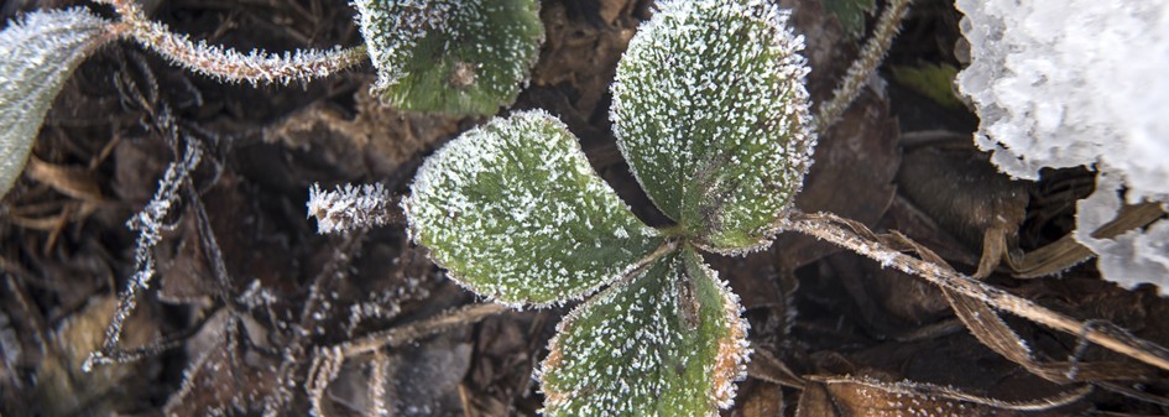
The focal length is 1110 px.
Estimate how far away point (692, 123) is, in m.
0.154
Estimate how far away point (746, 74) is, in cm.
14.8
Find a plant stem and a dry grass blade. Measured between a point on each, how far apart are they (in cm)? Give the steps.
Plant stem: at (421, 328), depth ≈ 18.5 cm
Dry grass blade: at (939, 394), depth ≈ 16.2 cm
Gap in the image plane ≈ 7.9 cm
Depth gap = 18.5 - 16.2 = 2.3 cm
Total distance = sqrt(gap in the image plane^2 + depth gap^2) = sqrt(7.9^2 + 2.3^2) = 8.2 cm
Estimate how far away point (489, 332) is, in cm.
18.6
